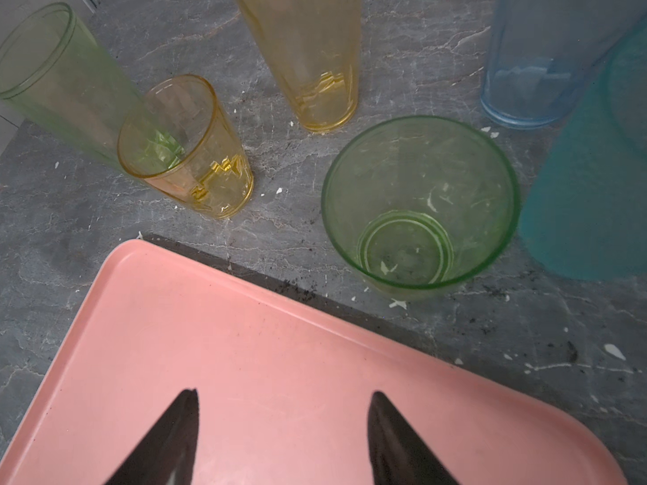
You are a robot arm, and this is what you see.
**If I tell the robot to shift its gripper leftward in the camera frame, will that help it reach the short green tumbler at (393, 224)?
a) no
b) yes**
a

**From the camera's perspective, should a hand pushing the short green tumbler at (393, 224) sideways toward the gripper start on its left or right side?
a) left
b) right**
b

